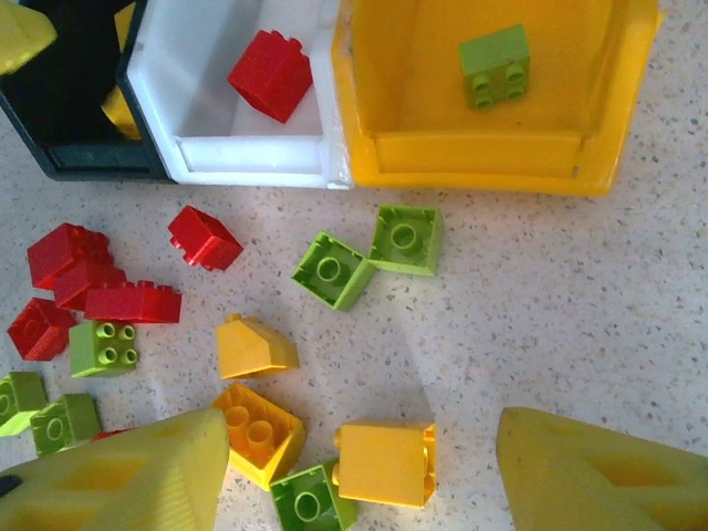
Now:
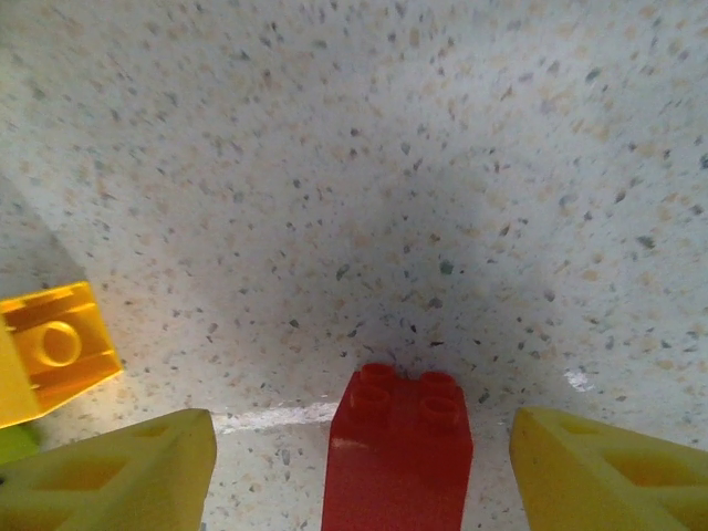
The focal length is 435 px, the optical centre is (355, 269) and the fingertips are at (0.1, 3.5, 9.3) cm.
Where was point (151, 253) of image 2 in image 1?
[485, 423]
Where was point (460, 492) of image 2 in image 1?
out of view
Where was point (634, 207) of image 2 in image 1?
out of view
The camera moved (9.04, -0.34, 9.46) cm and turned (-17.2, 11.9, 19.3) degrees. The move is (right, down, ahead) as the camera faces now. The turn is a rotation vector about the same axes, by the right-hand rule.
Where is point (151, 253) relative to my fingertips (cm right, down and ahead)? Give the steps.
Same point in image 1: (485, 423)
Lens distortion: small
With the camera's turn undone = (485, 423) rotated by (17.2, -11.9, -19.3) degrees = (407, 253)
Parallax in x = 407 - 151 = 256 px
Pixels from centre = 407 - 355 = 52 px
Depth = (focal length * move right - pixels from centre * move ahead) / parallax = (435 * 9.04 - 52 * 9.46) / 256 = (3932.4 - 491.92) / 256 = 3440.48 / 256 = 13.4 cm
Right of the camera = (x - centre x) * depth / focal length = (151 - 355) * 13.4 / 435 = -6.3 cm
Down from the camera = (y - centre y) * depth / focal length = (253 - 269) * 13.4 / 435 = -0.5 cm
From the fingertips = (right, down, depth) - fingertips = (-6.3, -0.5, 13.4) - (0.1, 3.5, 9.3) = (-6.4, -4.0, 4.1) cm
Between the fingers? no
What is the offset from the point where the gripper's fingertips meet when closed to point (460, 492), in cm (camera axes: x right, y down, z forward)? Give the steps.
Same point in image 1: out of view, so can't triangulate
Depth by eye: about 9.6 cm
Right of the camera = (x - centre x) * depth / focal length = (460 - 355) * 9.6 / 435 = 2.3 cm
Down from the camera = (y - centre y) * depth / focal length = (492 - 269) * 9.6 / 435 = 4.9 cm
From the fingertips = (right, down, depth) - fingertips = (2.3, 4.9, 9.6) - (0.1, 3.5, 9.3) = (2.2, 1.4, 0.3) cm
Between the fingers? maybe
